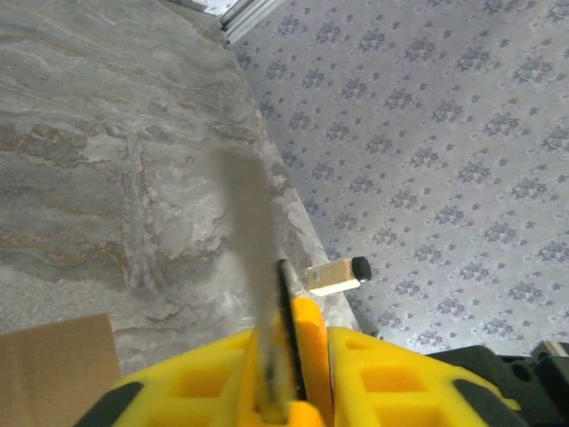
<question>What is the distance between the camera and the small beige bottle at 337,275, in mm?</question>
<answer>568 millimetres</answer>
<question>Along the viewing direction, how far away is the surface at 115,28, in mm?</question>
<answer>455 millimetres</answer>
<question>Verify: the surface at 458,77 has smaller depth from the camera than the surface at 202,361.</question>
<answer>no</answer>
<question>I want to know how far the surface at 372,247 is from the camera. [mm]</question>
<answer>724 millimetres</answer>
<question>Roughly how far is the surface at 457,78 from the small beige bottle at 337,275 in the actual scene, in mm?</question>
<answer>382 millimetres</answer>
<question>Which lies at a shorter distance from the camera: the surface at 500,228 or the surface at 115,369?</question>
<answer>the surface at 115,369</answer>
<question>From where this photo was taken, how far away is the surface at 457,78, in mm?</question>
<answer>575 millimetres</answer>
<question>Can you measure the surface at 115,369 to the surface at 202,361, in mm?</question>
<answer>122 millimetres</answer>
